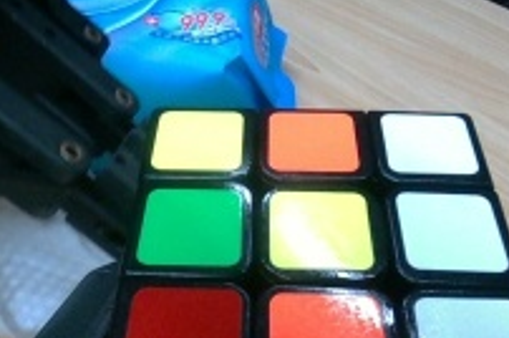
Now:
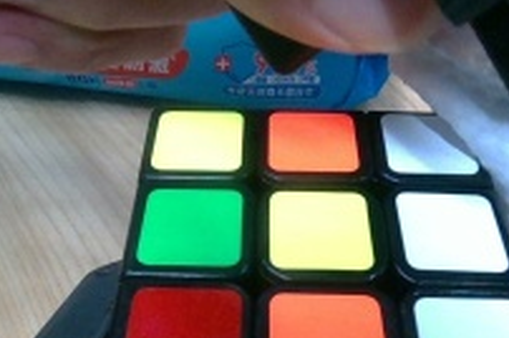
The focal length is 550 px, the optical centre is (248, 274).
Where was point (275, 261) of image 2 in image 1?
moved
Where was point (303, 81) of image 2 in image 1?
hidden
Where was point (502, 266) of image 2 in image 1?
on the gripper
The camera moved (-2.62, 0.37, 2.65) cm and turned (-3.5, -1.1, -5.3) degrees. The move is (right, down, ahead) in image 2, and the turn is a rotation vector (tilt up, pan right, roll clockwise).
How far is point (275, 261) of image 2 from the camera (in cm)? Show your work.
Match in image 1: it moved, so can't triangulate
Depth ~ 6.9 cm
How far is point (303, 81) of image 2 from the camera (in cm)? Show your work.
Match in image 1: hidden, so can't triangulate
Depth ~ 21.9 cm
